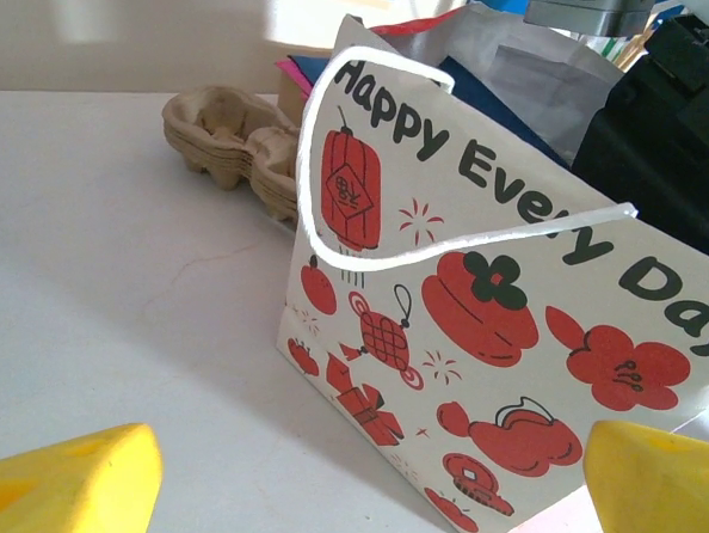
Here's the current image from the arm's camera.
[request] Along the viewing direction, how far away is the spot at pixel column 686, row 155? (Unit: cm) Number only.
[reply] 16.1
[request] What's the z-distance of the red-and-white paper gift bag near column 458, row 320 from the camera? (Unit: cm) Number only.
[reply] 21.8
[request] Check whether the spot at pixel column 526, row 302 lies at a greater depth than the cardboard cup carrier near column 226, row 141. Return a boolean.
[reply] False
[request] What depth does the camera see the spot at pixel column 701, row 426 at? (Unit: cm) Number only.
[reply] 43.1
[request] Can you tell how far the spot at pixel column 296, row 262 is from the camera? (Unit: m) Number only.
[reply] 0.303
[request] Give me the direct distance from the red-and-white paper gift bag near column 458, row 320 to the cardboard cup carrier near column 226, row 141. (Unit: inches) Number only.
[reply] 12.5
